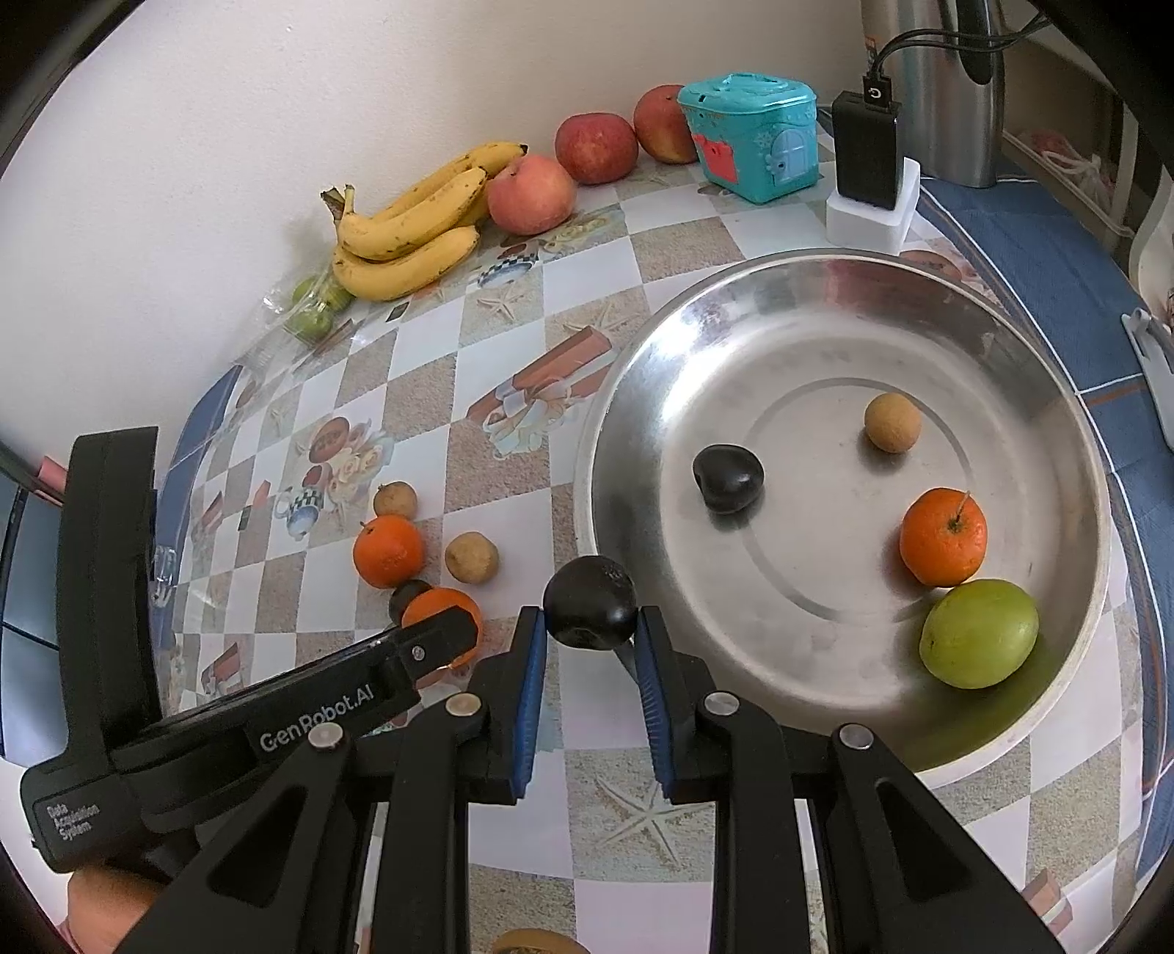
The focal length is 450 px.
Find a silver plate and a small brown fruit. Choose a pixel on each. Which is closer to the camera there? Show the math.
Silver plate: at (800, 607), depth ~ 15.8 cm
Small brown fruit: at (470, 558), depth ~ 19.9 cm
Depths: 15.8 < 19.9
Answer: silver plate
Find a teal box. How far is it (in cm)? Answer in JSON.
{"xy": [752, 137], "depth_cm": 20.1}
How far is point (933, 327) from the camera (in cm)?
16.1
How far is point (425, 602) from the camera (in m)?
0.186
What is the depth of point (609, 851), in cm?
14.4
